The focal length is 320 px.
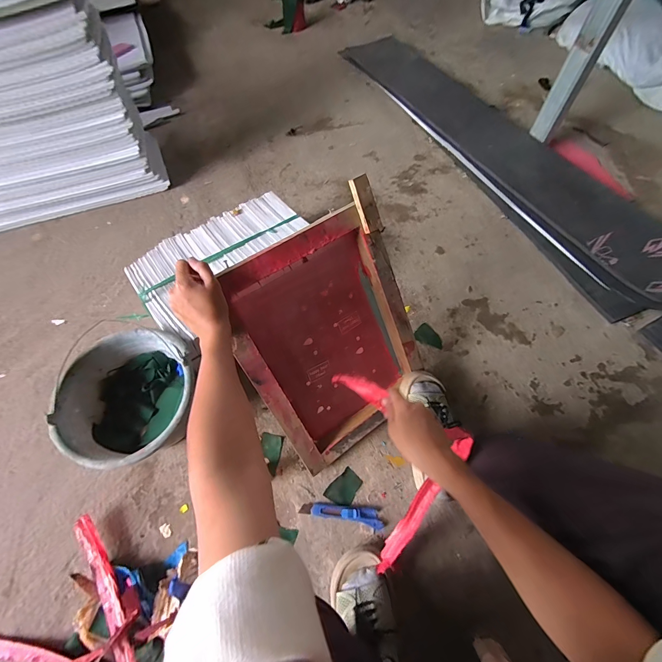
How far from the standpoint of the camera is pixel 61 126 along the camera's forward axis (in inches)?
33.84

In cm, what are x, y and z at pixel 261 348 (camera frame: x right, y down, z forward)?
(-11.8, 3.0, 53.9)

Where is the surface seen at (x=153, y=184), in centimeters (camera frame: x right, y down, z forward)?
(-57.1, -47.1, 101.5)

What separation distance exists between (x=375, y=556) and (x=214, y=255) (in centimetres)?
68.8

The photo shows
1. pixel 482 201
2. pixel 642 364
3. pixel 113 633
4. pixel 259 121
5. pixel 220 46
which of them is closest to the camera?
pixel 113 633

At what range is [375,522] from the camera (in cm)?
58.8

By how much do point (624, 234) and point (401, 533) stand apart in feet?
3.16

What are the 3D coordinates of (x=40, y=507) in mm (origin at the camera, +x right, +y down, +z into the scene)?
(-564, 342, 613)

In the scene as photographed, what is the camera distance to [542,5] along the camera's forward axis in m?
1.49

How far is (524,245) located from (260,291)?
0.80 metres

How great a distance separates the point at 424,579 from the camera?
55.8 cm

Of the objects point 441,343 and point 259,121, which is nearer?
point 441,343

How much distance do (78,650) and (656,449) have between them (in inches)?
43.65

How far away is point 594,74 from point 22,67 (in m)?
2.02

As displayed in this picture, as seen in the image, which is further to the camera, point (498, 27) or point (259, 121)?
point (498, 27)

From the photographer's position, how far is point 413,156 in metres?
1.11

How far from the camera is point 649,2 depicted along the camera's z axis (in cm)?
128.8

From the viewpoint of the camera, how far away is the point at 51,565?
1.870 ft

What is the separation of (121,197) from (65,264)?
0.29 meters

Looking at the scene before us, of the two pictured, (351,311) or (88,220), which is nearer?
(351,311)

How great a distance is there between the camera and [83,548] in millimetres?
569

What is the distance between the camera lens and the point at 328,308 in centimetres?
57.9

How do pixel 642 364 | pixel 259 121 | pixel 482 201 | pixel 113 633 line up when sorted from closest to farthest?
pixel 113 633 < pixel 642 364 < pixel 482 201 < pixel 259 121
